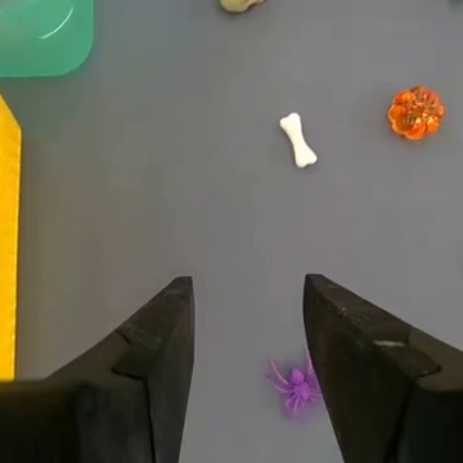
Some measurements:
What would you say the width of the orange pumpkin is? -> 2.4 centimetres
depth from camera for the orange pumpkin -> 19.0 centimetres
